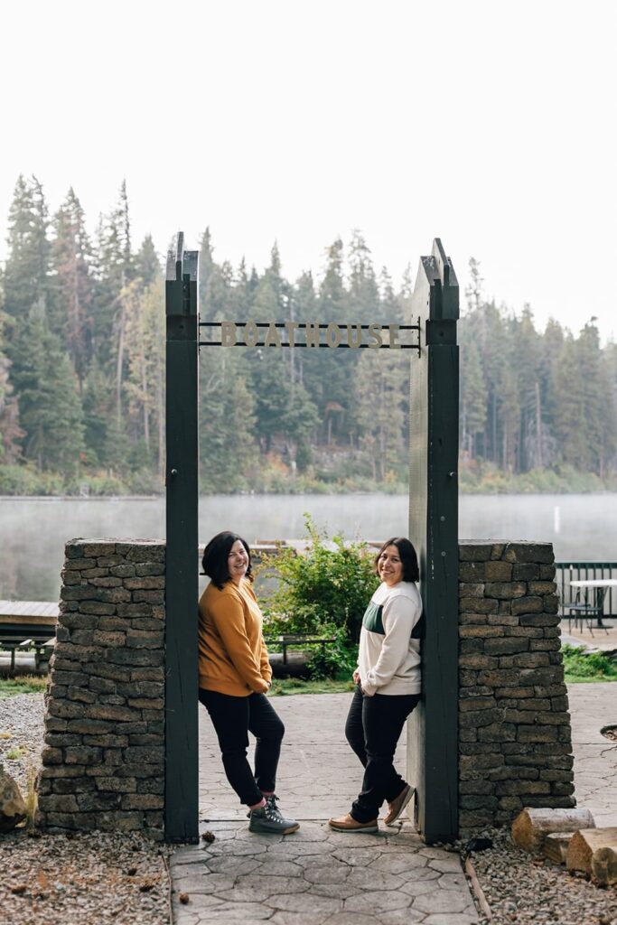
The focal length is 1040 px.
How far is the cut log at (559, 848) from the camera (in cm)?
494.5
